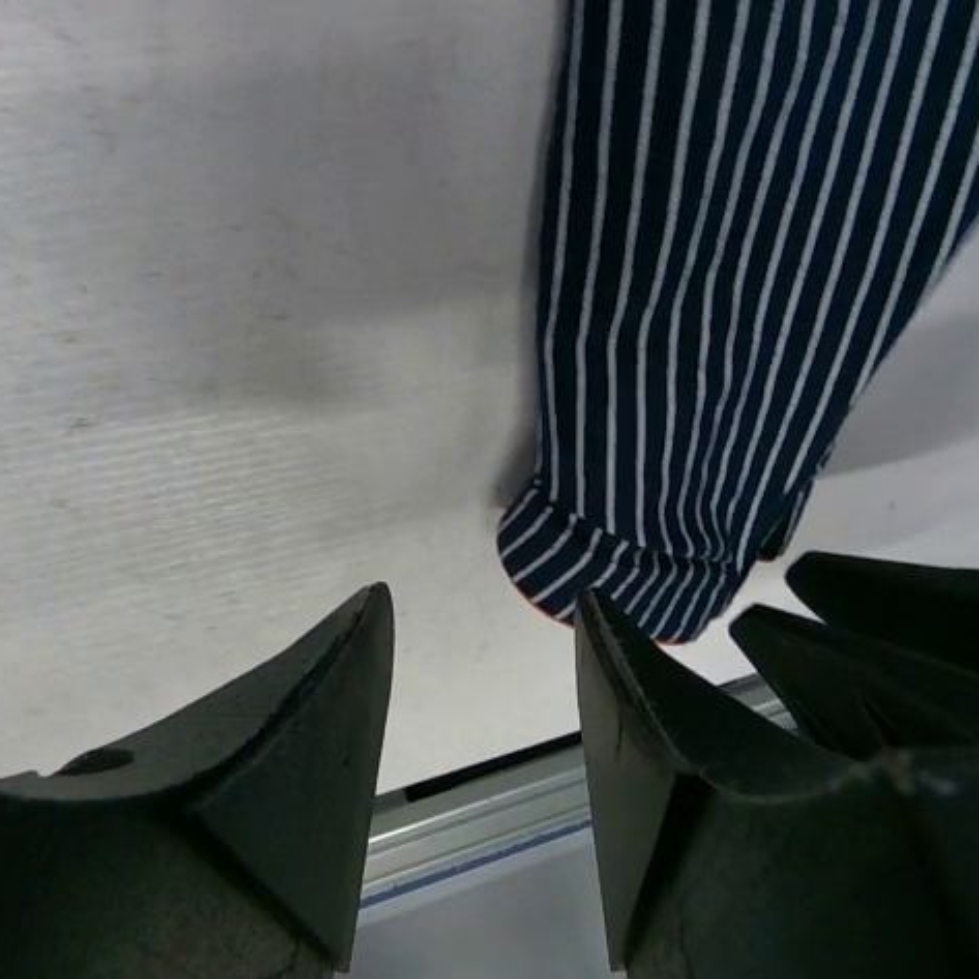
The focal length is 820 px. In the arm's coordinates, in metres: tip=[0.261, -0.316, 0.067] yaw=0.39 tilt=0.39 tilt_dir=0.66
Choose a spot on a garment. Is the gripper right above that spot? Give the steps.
Garment: at (773, 170)
Where the gripper would land: (409, 432)
Error right in the image ≈ 0.072 m
Error up in the image ≈ 0.054 m
Image right, in the arm's axes = (cos(yaw), sin(yaw)) = (cos(0.39), sin(0.39)) = (0.925, 0.380)
Image up, in the arm's axes = (-sin(yaw), cos(yaw)) = (-0.380, 0.925)
Move = error right * image right + error up * image up = 0.072 * (0.925, 0.380) + 0.054 * (-0.380, 0.925) = (0.046, 0.077) m
Target = tip + move = (0.261, -0.316) + (0.046, 0.077) = (0.307, -0.239) m
Distance to move = sqrt(0.046^2 + 0.077^2) = 0.090 m
Lined up (within 0.02 m)? 0.090 >= 0.02, so no
